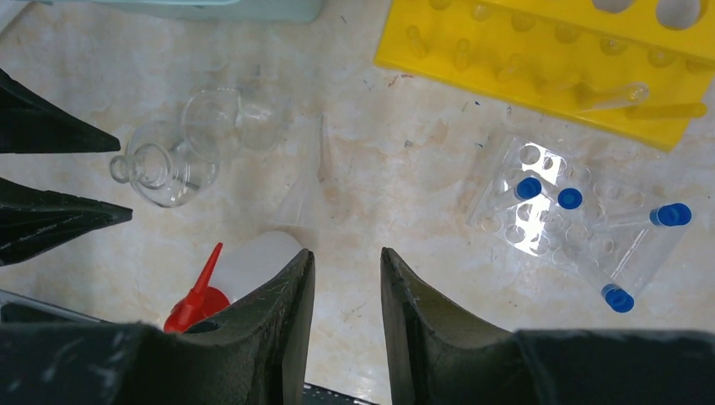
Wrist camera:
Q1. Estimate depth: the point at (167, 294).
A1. It's 413 mm away.

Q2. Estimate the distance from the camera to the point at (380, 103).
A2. I'd say 315 mm.

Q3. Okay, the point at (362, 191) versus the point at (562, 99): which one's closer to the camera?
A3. The point at (562, 99) is closer to the camera.

